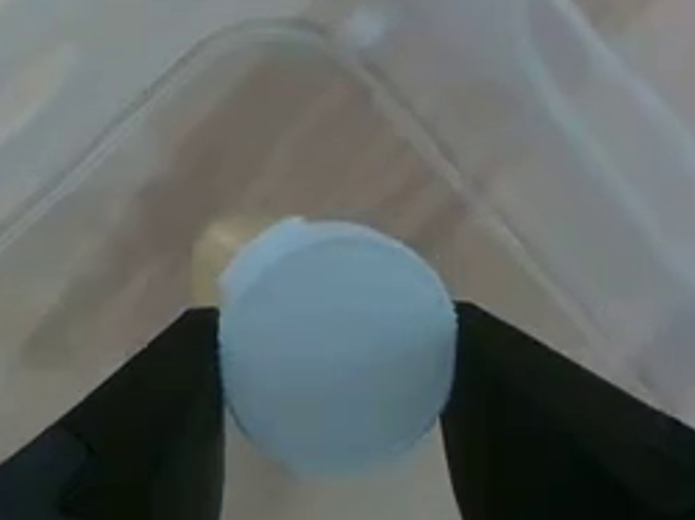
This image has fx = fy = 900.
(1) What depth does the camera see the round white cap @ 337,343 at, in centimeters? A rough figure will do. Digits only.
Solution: 9
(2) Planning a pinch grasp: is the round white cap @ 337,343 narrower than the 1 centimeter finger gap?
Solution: No
